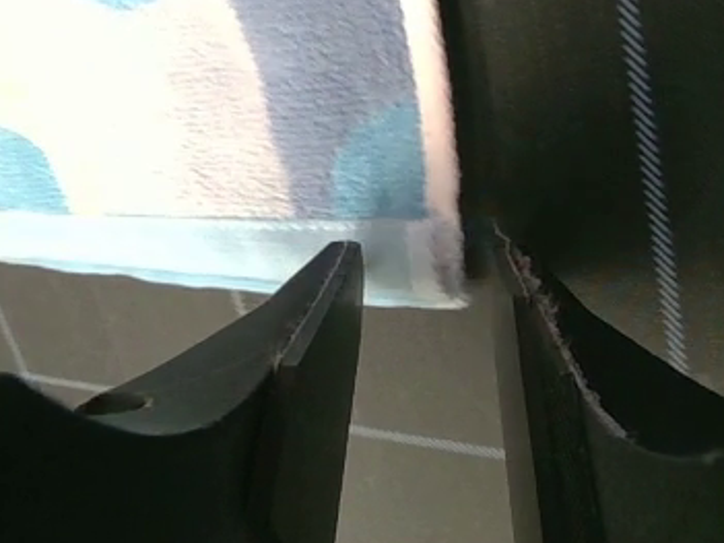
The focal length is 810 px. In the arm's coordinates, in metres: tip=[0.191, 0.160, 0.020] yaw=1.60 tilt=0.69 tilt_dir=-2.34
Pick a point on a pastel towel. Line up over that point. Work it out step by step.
Pastel towel: at (110, 13)
Where the gripper would land: (431, 264)
Offset right in the image ≈ -0.074 m
Offset up in the image ≈ 0.040 m
Image right, in the arm's axes = (cos(yaw), sin(yaw)) = (cos(1.60), sin(1.60)) = (-0.029, 1.000)
Image up, in the arm's axes = (-sin(yaw), cos(yaw)) = (-1.000, -0.029)
Move = offset right × image right + offset up × image up = -0.074 × (-0.029, 1.000) + 0.040 × (-1.000, -0.029) = (-0.038, -0.075) m
New position = tip + move = (0.191, 0.160) + (-0.038, -0.075) = (0.153, 0.085) m
Length of the move = √((-0.038)² + (-0.075)²) = 0.084 m
Already lined up (within 0.02 m)? 0.084 ≥ 0.02, so no
